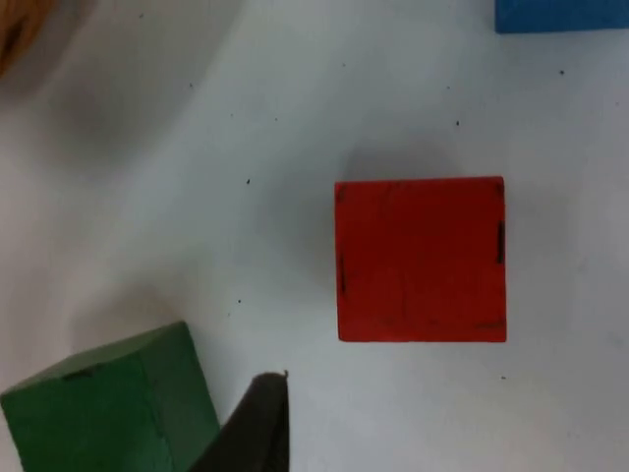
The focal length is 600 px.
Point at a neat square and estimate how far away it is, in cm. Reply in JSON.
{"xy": [422, 260], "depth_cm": 17.8}
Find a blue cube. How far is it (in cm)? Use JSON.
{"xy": [560, 15], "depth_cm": 19.7}
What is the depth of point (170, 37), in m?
0.228
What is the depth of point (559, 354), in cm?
22.4
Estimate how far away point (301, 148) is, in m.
0.227
